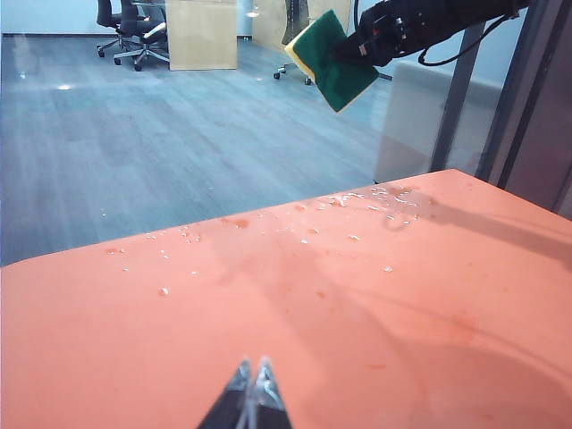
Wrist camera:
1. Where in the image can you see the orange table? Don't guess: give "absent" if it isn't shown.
(135, 340)
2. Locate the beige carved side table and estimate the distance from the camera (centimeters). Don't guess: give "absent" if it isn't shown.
absent
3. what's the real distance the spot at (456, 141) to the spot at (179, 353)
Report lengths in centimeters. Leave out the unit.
71.2
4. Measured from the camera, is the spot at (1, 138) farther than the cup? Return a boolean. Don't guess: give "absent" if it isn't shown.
absent
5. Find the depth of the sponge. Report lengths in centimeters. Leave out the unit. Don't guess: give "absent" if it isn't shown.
49.1
